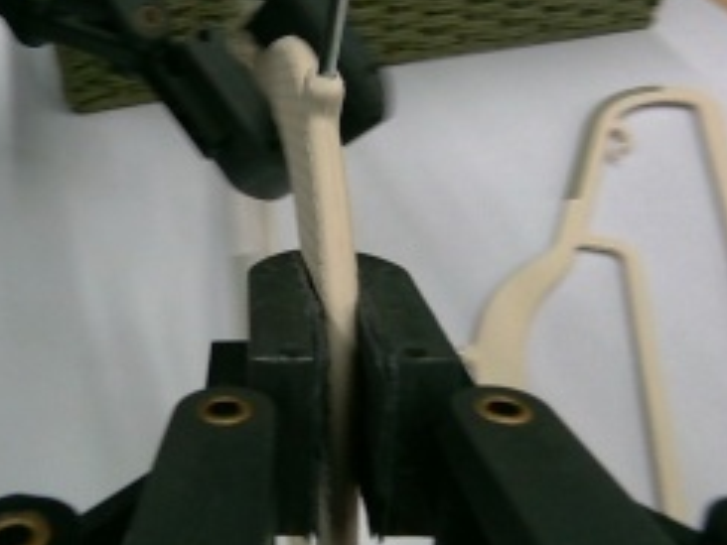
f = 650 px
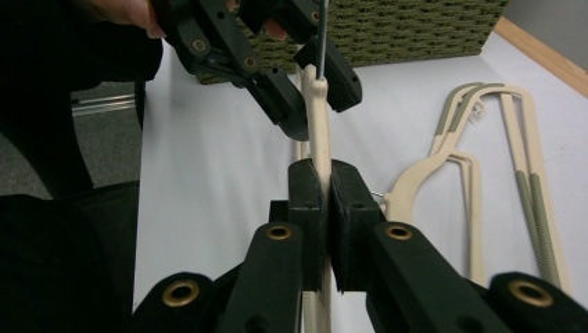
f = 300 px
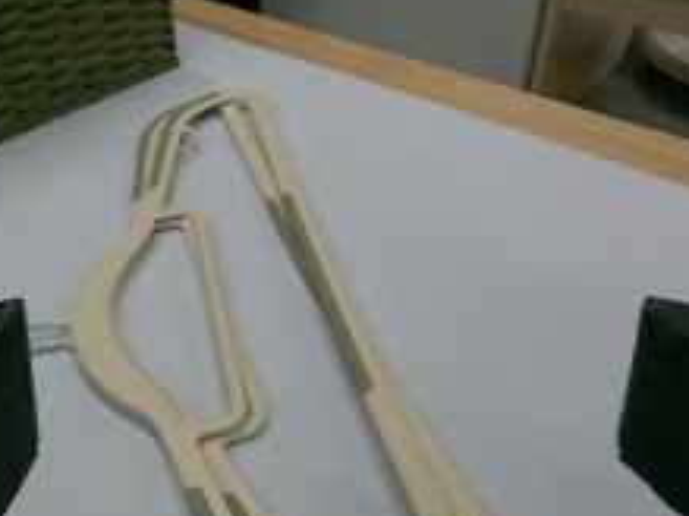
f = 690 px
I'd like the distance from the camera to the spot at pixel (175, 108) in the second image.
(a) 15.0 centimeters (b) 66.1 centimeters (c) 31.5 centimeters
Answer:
c
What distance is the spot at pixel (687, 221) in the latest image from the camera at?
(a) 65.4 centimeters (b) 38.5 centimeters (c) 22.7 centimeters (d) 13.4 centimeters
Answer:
b
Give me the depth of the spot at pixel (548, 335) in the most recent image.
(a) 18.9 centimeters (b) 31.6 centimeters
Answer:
b
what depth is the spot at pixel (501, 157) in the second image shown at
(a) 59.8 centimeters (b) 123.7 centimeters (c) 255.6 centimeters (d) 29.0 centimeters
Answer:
d
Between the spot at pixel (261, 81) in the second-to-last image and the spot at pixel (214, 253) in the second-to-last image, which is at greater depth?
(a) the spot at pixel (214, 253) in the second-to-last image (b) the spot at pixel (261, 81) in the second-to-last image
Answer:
a
